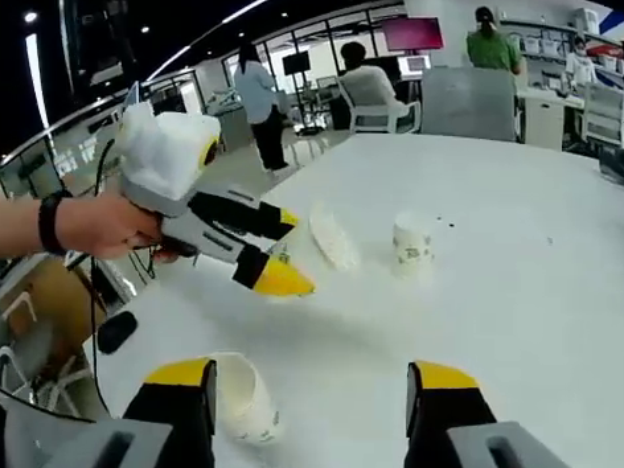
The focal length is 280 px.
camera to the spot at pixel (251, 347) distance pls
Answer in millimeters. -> Roughly 352 millimeters.
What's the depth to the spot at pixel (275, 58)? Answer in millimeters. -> The depth is 5214 millimeters.
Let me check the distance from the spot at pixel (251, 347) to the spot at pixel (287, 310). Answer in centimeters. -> Best guess: 7.8 centimeters.
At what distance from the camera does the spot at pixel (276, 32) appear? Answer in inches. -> Roughly 186.3 inches.
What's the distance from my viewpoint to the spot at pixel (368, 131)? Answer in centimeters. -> Estimated at 208.4 centimeters.
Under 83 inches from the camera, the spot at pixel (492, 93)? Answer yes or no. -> yes
